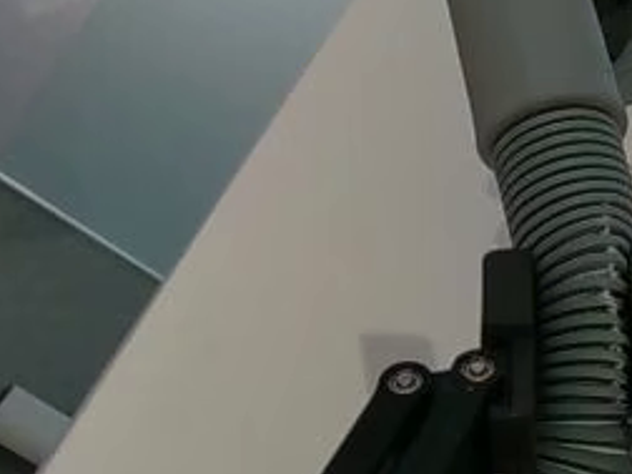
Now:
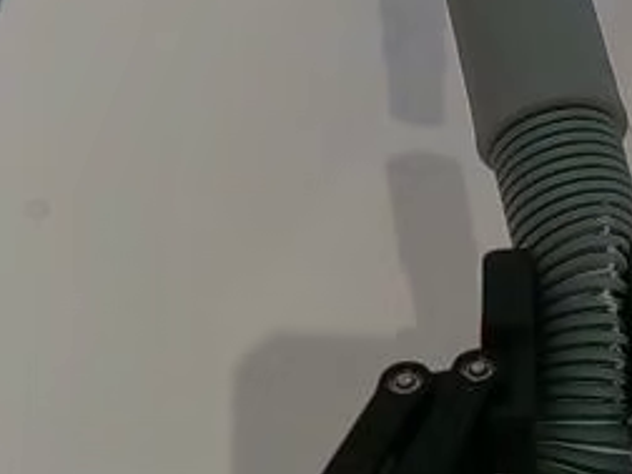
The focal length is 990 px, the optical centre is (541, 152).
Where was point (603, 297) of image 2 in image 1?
moved
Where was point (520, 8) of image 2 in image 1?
moved
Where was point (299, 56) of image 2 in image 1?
[438, 293]
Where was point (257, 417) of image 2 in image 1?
out of view
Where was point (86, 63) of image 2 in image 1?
[277, 258]
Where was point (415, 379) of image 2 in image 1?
on the gripper
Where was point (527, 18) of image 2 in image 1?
moved
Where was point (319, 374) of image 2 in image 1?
out of view
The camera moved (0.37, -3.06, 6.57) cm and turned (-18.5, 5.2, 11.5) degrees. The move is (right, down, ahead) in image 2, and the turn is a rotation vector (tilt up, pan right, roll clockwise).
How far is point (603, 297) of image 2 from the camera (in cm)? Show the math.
Match in image 1: it moved, so can't triangulate
Estimated depth ≈ 16.7 cm
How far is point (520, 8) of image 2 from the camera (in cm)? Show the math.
Match in image 1: it moved, so can't triangulate
Estimated depth ≈ 19.3 cm
